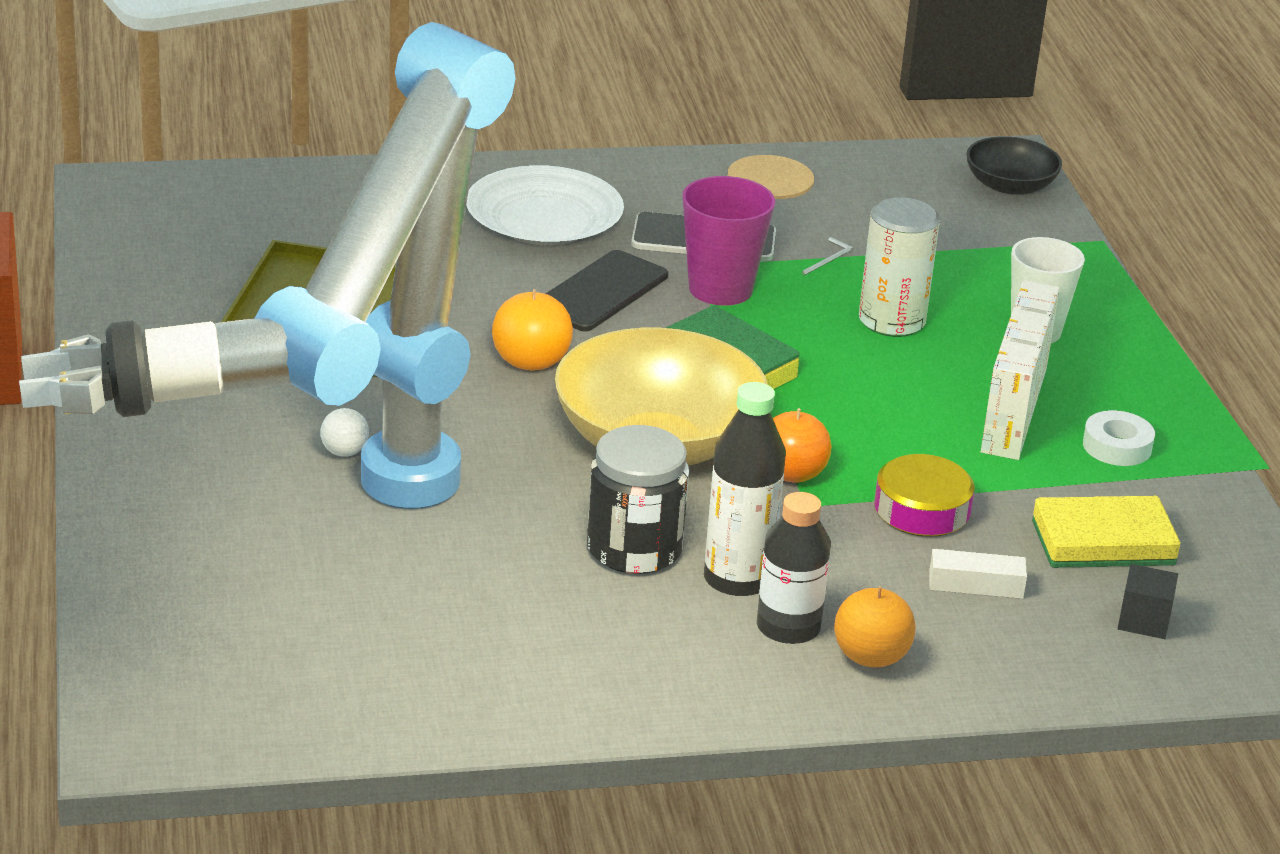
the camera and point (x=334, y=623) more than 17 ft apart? No
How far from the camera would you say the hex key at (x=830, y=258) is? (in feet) 9.2 ft
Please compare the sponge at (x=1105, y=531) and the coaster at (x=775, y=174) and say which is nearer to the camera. The sponge
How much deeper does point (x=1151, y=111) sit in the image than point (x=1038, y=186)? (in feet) 6.1 ft
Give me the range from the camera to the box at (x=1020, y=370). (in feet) 8.1 ft
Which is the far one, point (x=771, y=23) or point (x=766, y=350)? Point (x=771, y=23)
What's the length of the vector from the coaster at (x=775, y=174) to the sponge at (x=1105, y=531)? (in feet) 2.3 ft
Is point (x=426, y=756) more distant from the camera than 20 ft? No
